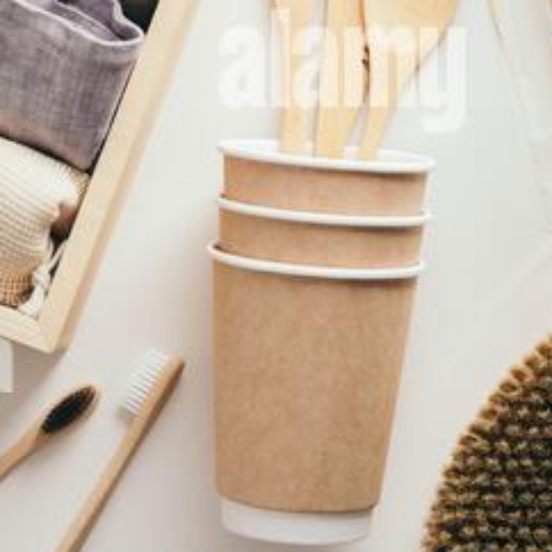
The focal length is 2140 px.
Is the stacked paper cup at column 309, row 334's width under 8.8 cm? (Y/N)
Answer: Y
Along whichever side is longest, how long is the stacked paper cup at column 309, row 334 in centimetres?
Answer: 13.6
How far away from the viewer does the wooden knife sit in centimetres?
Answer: 82.2
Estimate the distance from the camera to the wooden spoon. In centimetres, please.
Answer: 81.9
